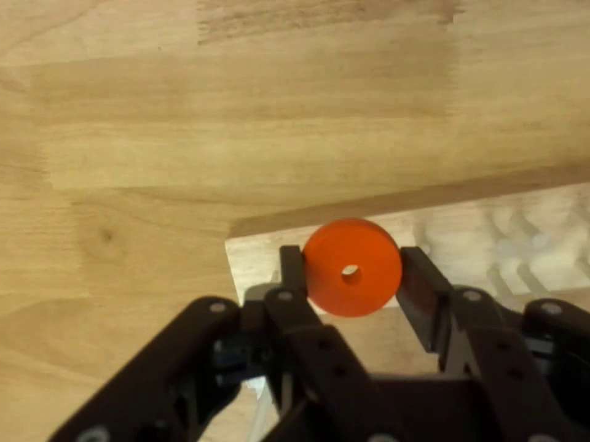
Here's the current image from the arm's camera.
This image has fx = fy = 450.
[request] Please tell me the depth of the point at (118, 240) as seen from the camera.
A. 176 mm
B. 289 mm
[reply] B
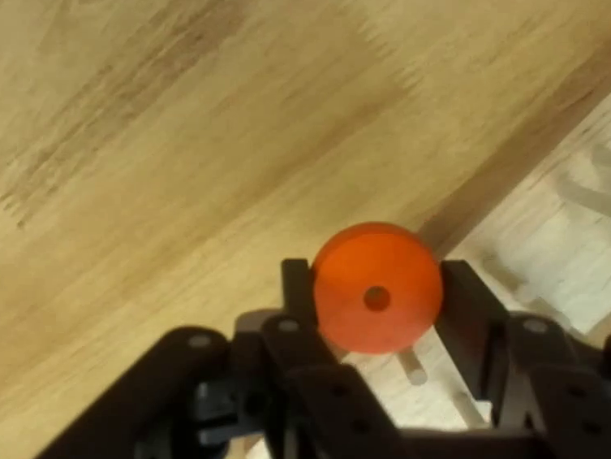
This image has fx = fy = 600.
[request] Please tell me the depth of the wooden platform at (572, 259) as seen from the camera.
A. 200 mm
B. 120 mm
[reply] A
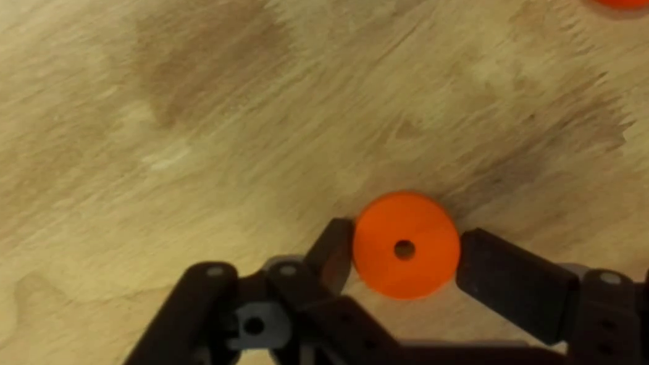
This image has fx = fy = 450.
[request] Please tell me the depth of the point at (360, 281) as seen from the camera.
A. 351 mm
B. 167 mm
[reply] B
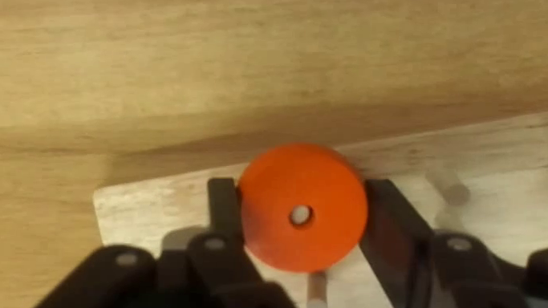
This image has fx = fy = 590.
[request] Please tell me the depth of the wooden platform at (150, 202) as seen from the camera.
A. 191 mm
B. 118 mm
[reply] A
